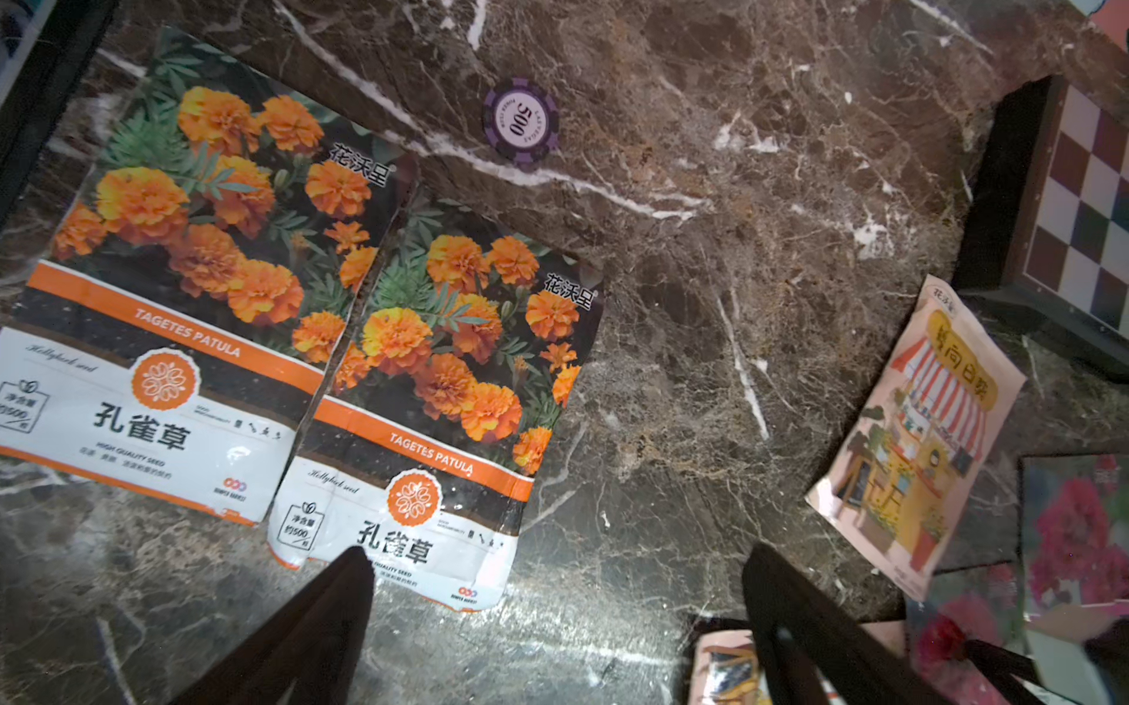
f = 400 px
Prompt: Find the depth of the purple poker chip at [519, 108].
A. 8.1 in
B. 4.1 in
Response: A. 8.1 in

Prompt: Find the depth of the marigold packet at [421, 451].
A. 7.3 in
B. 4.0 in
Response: A. 7.3 in

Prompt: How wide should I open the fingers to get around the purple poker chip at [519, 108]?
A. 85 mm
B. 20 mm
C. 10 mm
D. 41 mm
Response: D. 41 mm

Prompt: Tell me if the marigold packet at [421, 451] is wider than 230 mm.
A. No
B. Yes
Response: A. No

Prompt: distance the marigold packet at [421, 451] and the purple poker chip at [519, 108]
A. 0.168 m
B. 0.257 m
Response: A. 0.168 m

